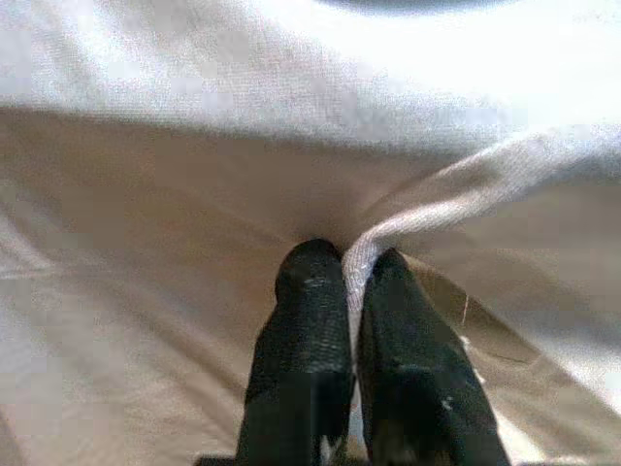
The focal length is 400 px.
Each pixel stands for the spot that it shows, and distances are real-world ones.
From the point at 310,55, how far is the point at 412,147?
23 millimetres

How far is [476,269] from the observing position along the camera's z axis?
8.9 centimetres

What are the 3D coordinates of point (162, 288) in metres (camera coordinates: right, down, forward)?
(-0.049, 0.019, 0.129)

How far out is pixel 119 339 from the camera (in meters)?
0.152

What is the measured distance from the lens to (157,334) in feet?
0.482

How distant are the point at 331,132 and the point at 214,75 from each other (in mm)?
24

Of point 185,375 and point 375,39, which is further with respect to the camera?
point 185,375

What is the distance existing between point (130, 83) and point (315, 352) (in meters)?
0.062

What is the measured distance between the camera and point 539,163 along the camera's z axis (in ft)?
0.206

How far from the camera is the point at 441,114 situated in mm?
64

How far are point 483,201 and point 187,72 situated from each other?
0.190 ft

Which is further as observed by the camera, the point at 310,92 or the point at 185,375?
the point at 185,375

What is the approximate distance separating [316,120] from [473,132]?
26 millimetres

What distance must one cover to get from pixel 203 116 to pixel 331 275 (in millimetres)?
37

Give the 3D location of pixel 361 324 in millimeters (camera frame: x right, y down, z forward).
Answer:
(9, 17, 71)

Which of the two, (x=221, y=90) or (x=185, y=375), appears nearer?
(x=221, y=90)

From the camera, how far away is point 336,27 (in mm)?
65

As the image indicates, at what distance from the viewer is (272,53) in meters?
0.068

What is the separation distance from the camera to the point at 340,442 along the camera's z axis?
60mm

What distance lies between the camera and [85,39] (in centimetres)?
7.9

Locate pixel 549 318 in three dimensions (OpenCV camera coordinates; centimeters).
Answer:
(6.4, 2.4, 10.6)
